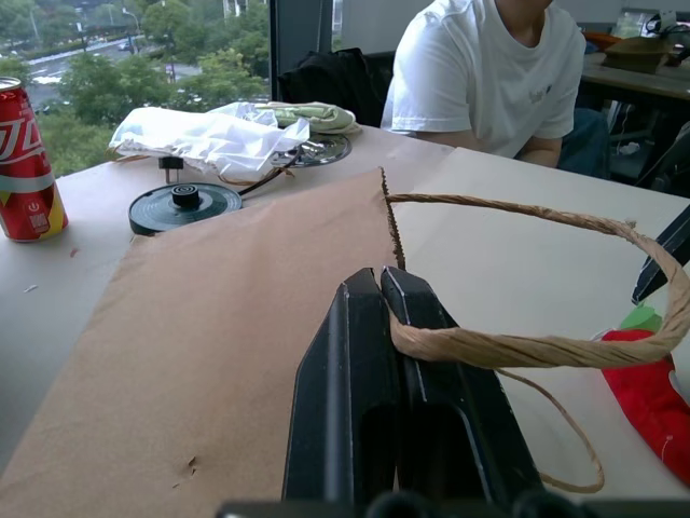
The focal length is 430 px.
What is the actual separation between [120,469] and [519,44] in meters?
0.94

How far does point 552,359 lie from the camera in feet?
0.20

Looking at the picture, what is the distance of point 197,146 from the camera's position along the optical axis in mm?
530

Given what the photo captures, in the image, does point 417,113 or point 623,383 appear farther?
point 417,113

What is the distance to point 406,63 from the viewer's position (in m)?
0.83

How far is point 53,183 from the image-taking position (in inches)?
15.96

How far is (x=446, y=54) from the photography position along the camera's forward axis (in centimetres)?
80.1

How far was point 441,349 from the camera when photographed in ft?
0.20

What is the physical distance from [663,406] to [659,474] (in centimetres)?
4.3

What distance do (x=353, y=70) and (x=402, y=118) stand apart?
282mm

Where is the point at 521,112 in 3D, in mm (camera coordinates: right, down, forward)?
(363, -313, 876)

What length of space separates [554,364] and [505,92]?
2.984 ft

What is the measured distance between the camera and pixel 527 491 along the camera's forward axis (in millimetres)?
56

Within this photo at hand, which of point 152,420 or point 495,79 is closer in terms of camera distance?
point 152,420

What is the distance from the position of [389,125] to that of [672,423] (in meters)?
0.75

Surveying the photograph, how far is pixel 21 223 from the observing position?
15.44 inches

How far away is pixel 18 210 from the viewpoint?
0.39 meters

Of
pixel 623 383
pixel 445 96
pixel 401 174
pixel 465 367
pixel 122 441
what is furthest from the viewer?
pixel 445 96

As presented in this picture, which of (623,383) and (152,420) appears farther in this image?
(623,383)

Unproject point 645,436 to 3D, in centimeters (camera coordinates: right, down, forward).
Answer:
(17.6, 10.4, 24.6)

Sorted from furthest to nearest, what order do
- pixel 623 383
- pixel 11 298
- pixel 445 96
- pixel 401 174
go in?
pixel 445 96 → pixel 401 174 → pixel 11 298 → pixel 623 383

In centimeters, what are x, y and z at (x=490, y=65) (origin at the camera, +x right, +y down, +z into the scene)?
(27.9, -38.8, 82.2)

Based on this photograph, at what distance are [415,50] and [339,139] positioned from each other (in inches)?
10.86
